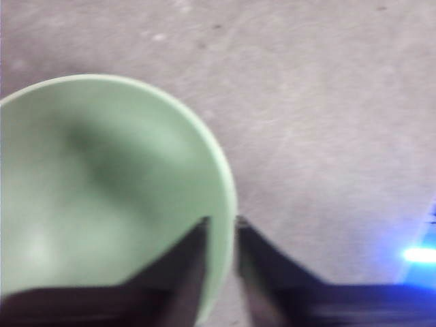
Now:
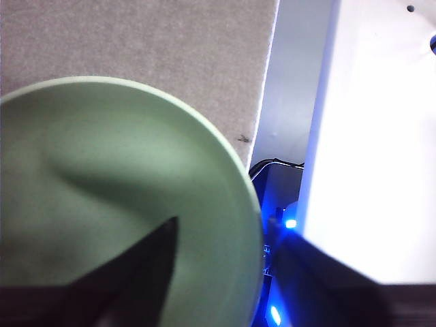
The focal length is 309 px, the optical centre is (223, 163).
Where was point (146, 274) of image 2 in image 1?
on the gripper
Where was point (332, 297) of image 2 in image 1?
on the gripper
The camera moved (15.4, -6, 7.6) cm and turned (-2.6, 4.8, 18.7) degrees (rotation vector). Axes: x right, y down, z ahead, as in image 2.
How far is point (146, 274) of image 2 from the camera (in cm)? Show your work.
Same point in image 1: it moves with the camera, so can't triangulate
Depth ≈ 9.3 cm
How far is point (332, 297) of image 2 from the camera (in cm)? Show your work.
Same point in image 1: it moves with the camera, so can't triangulate
Depth ≈ 7.5 cm
